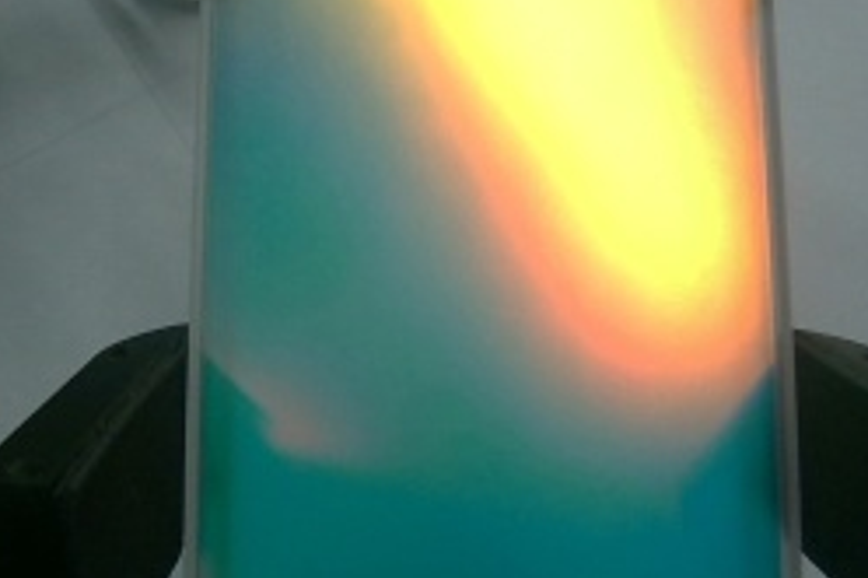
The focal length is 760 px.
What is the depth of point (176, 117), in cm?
31.1
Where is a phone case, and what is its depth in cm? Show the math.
Location: (488, 355)
Edge pixels: (190, 331), (789, 331)
Size in pixels = 789 - 190 = 599 px
Actual size ≈ 6.5 cm
Depth = focal length * actual size / size in pixels = 760 * 6.5 / 599 = 8.2 cm
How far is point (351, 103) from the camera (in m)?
0.084
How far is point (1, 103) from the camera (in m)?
0.334
